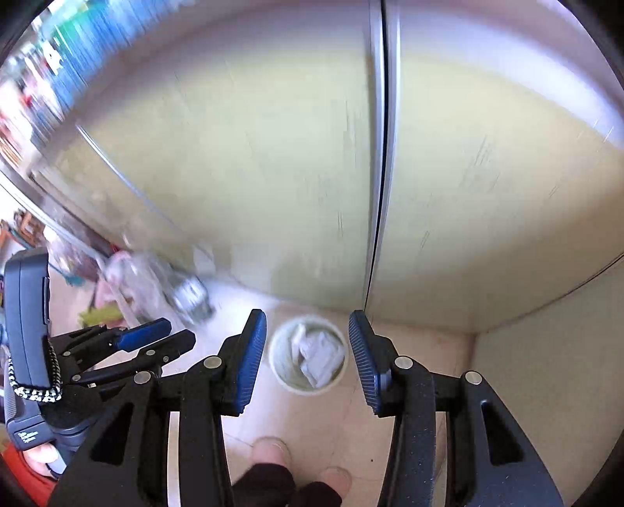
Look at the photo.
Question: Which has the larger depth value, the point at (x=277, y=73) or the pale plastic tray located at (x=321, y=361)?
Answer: The pale plastic tray located at (x=321, y=361).

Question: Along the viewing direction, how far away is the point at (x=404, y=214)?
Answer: ~168 mm.

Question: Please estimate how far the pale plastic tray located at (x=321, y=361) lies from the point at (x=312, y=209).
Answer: ~416 mm.

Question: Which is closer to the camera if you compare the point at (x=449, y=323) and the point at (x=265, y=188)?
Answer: The point at (x=265, y=188).

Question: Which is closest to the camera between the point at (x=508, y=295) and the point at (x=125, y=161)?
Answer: The point at (x=125, y=161).

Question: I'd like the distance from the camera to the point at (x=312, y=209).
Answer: ~203 mm.

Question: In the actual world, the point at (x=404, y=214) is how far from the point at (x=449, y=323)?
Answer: ~444 mm.

